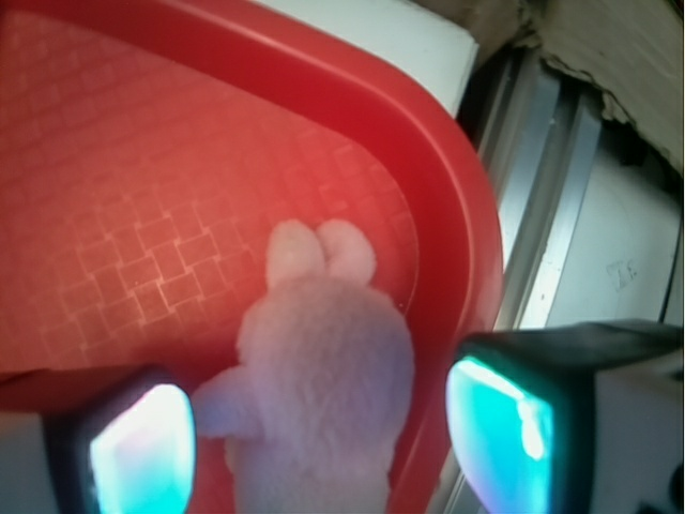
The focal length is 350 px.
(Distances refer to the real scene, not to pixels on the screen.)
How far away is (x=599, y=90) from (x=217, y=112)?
13.1cm

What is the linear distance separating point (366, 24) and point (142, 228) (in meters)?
0.107

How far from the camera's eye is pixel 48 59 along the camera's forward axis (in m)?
0.094

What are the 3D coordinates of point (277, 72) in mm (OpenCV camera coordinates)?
(-13, -53, 96)

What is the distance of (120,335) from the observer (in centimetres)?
9.0

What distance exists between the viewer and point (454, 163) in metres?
0.094

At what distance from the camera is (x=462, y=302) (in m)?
0.092

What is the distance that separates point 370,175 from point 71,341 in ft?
0.310

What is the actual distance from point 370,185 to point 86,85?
88mm

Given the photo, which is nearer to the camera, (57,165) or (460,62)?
(57,165)

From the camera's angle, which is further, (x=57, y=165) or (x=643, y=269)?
(x=643, y=269)

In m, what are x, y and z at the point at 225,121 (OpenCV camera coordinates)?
(-0.029, -0.041, 0.101)

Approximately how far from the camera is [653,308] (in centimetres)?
14.7

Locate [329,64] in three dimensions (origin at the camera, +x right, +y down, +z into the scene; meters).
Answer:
(0.001, -0.052, 0.091)

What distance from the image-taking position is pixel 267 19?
9.0 cm

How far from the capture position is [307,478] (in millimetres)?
67

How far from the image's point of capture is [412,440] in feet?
0.290

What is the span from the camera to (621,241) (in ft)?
0.476

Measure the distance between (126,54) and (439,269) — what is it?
4.36 inches

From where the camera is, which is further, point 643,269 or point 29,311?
point 643,269

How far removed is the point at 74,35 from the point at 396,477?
0.505 ft
